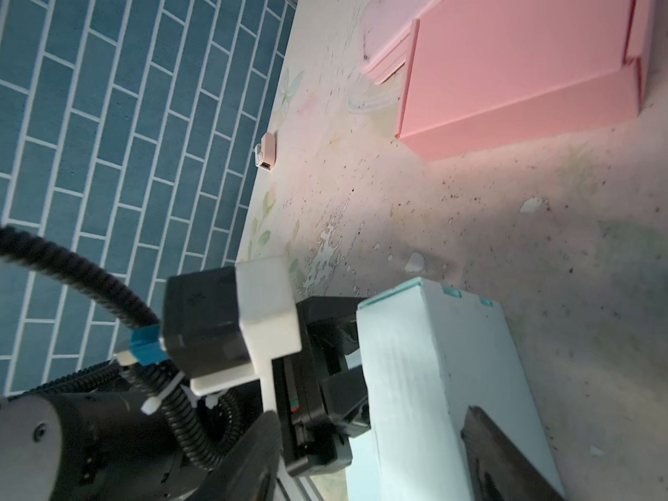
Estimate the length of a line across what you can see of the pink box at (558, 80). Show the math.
True size ≈ 15.7 cm
Edge pixels: (405, 80), (646, 80)
Apparent size = 646 - 405 = 241 px
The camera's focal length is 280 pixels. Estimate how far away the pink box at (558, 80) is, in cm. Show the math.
Distance from the camera = focal length × true size / apparent size = 280 × 15.7 / 241 = 18.2 cm
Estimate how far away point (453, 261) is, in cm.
23.0
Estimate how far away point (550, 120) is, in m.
0.177
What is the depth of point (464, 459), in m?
0.096
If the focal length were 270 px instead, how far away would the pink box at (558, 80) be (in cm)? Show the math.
Distance from the camera = focal length × true size / apparent size = 270 × 15.7 / 241 = 17.6 cm
